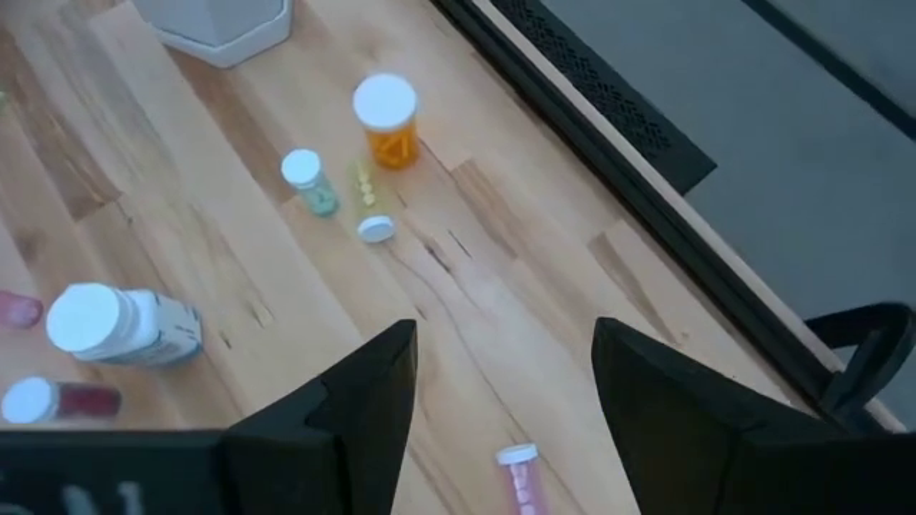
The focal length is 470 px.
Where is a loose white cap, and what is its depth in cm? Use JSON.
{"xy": [375, 228], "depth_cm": 34.7}
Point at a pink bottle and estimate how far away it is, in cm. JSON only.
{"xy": [518, 477], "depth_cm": 31.1}
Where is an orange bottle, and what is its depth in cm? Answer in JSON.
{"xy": [387, 122], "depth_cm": 32.1}
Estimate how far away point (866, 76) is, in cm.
142.9
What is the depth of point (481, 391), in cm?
32.9
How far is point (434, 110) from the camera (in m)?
0.40
